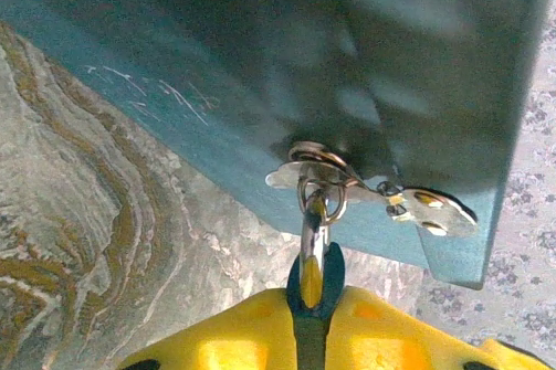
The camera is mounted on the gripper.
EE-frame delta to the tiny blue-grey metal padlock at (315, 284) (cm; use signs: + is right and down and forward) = [0.2, -0.9, -0.1]
